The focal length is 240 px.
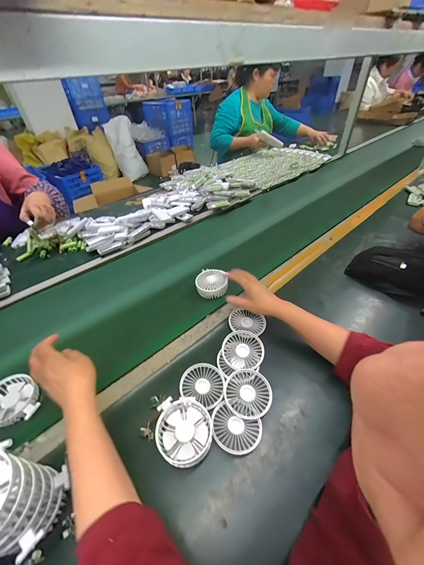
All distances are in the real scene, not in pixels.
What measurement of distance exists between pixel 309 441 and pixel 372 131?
8.869 ft

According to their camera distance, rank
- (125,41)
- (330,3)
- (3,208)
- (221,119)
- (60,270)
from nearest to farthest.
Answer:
1. (125,41)
2. (330,3)
3. (60,270)
4. (3,208)
5. (221,119)

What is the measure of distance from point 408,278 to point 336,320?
0.774ft

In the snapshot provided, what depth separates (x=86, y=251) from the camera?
78.1 cm

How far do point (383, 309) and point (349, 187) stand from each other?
802 millimetres

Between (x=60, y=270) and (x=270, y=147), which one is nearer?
(x=60, y=270)

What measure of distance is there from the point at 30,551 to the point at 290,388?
0.432 metres

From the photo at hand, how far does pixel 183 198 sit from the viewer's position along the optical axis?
1015mm

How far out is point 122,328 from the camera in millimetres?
712

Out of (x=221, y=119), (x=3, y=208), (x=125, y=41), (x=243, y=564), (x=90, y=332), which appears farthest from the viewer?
(x=221, y=119)

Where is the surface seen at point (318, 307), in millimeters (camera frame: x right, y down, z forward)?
(283, 66, 631)

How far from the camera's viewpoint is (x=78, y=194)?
229.6cm

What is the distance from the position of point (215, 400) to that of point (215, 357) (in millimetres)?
86

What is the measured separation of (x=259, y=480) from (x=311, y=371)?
222mm

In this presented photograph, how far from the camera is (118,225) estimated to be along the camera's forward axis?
2.838 ft

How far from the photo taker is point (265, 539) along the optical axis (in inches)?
12.85

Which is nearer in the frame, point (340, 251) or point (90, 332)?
point (90, 332)

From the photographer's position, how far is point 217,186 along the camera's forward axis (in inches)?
40.54

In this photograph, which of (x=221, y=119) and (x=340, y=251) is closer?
(x=340, y=251)

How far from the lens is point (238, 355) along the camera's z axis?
51.5cm

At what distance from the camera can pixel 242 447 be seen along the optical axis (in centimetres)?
40.1

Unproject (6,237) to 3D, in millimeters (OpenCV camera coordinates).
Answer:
(-733, -160, 851)

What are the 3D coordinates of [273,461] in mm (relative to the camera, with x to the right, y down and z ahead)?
(101, 295, 393)
